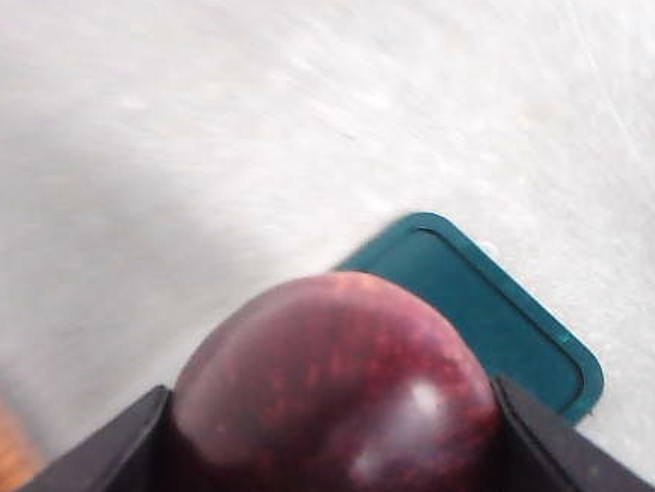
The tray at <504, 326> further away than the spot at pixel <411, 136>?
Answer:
No
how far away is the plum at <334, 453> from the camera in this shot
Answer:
~9.4 cm
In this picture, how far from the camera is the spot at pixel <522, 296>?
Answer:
~42.8 cm
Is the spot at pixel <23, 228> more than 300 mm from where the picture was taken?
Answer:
Yes
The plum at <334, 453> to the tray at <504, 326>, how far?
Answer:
~34.6 cm
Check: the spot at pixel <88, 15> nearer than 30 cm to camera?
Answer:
No
